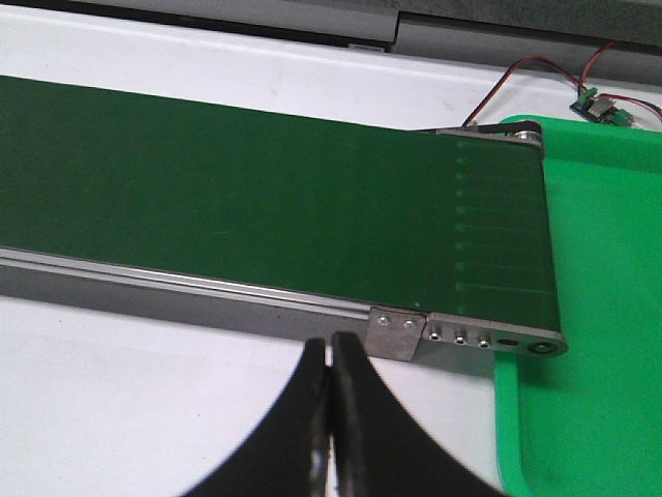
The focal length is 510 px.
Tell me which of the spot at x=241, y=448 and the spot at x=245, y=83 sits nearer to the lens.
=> spot at x=241, y=448
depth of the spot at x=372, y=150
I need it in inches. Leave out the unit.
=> 14.5
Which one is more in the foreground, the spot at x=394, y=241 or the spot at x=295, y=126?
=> spot at x=394, y=241
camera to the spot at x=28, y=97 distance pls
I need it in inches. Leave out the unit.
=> 14.9
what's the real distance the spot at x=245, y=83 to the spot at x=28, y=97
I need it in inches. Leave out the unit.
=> 7.7
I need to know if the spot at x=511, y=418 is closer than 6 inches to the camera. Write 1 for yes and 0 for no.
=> 0
